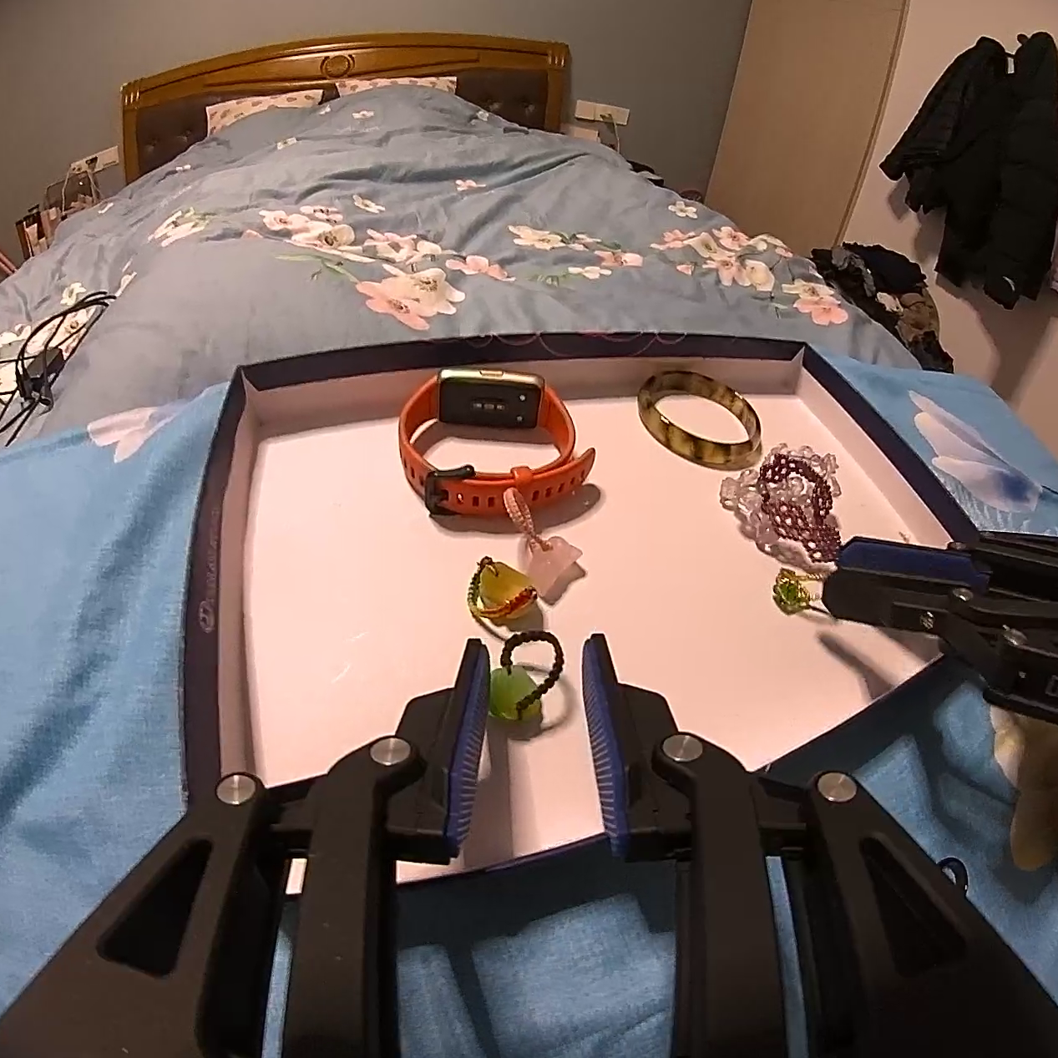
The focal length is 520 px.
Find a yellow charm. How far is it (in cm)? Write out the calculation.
Location: (503, 591)
Opposite edges: (490, 620), (513, 567)
Size in pixels = √((513 - 490)² + (620 - 567)²) = 58 px
Actual size ≈ 1.7 cm
Depth = focal length · actual size / size in pixels = 520 · 1.7 / 58 = 15.2 cm
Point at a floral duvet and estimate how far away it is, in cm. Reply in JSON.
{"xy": [377, 215], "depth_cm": 65.3}
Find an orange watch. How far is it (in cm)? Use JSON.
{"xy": [461, 396], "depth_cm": 19.8}
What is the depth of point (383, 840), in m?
0.062
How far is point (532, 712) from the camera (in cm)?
13.4
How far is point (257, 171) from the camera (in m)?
0.657
